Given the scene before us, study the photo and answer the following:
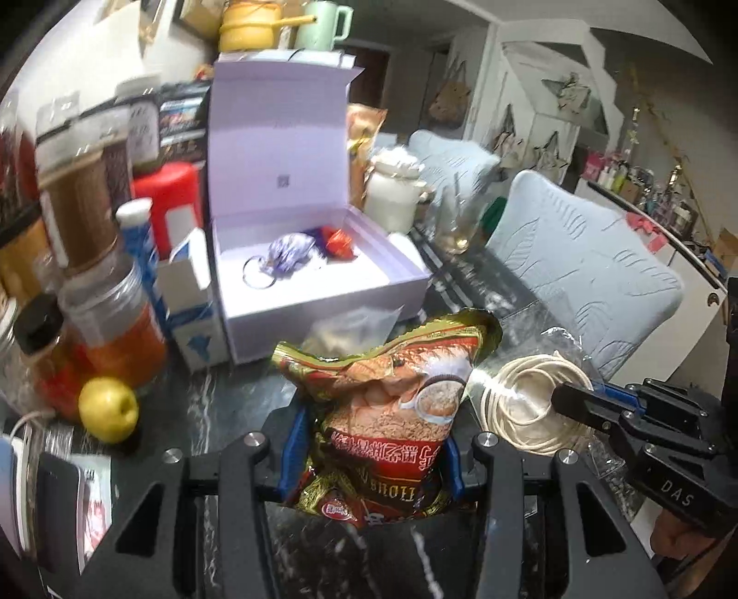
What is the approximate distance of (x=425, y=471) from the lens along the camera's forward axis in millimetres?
71

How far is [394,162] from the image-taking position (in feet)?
1.34

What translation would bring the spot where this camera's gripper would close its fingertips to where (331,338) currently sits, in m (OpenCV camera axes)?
(-0.031, -0.012, 0.114)

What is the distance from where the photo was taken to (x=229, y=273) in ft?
1.13

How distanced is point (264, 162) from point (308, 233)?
13.5 centimetres

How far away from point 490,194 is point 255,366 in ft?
7.52

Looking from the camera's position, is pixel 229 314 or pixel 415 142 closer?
pixel 229 314

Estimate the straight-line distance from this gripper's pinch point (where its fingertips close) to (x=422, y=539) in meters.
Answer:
0.14

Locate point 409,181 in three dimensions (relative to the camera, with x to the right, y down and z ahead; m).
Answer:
(0.070, -0.217, 0.431)

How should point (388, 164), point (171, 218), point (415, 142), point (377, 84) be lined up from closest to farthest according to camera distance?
point (171, 218) → point (388, 164) → point (415, 142) → point (377, 84)

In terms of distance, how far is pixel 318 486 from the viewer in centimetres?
8.2

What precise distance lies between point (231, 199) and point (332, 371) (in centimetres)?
36.7

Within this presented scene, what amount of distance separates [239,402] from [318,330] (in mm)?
96

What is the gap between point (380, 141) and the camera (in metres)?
0.79

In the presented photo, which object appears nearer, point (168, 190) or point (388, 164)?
point (168, 190)

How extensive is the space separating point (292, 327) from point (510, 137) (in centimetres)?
227.1

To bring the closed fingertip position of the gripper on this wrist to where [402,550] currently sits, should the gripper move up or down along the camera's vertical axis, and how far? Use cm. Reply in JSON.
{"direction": "down", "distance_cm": 13.3}

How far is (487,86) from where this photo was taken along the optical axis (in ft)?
4.60

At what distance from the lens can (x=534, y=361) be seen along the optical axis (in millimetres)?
135

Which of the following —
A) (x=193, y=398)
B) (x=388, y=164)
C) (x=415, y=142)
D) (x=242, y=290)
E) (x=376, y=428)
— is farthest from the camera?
(x=415, y=142)

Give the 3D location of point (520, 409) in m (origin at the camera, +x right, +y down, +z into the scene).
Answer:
(0.086, 0.055, 0.137)

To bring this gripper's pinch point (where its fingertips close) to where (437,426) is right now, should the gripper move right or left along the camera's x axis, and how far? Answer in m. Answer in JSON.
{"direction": "right", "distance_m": 0.020}

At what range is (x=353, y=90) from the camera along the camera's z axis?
9.592ft

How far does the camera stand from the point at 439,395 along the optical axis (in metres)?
0.08

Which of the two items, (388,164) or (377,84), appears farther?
(377,84)

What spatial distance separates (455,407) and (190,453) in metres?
0.21

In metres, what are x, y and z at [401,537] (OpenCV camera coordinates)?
(0.024, 0.161, 0.154)
